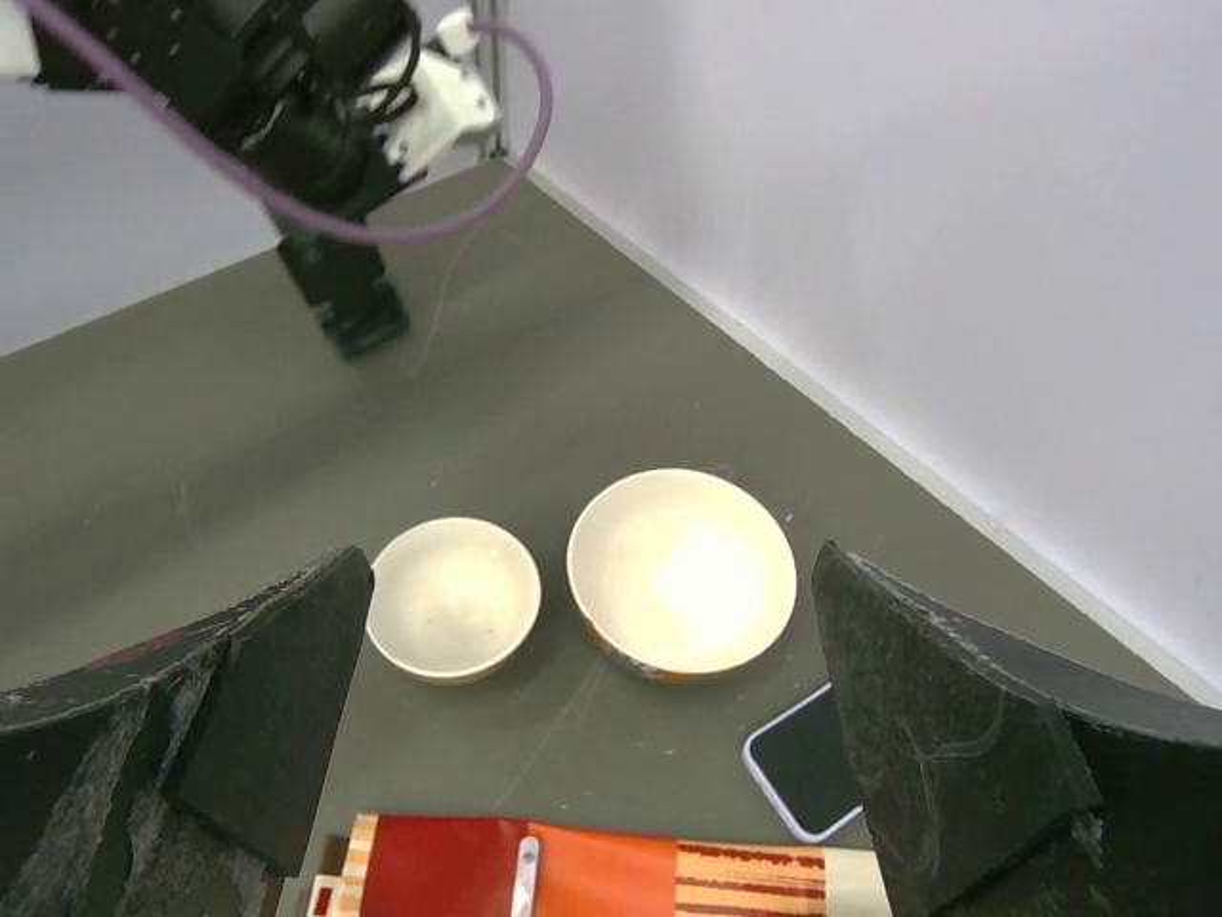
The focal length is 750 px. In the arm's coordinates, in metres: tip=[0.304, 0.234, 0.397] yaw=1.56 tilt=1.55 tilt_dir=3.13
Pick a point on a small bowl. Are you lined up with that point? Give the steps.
Small bowl: at (680, 562)
Where the gripper would land, going straight down: (530, 894)
Error right in the picture ≈ 0.099 m
Error up in the picture ≈ 0.221 m
Picture right, in the arm's axes = (cos(yaw), sin(yaw)) = (cos(1.56), sin(1.56)) = (0.011, 1.000)
Picture up, in the arm's axes = (-sin(yaw), cos(yaw)) = (-1.000, 0.011)
Move = error right · picture right + error up · picture up = 0.099 · (0.011, 1.000) + 0.221 · (-1.000, 0.011) = (-0.220, 0.101) m
Goal = tip + move = (0.304, 0.234) + (-0.220, 0.101) = (0.084, 0.335) m
Length of the move = √((-0.220)² + 0.101²) = 0.242 m
Lined up (within 0.02 m)? 0.242 ≥ 0.02, so no
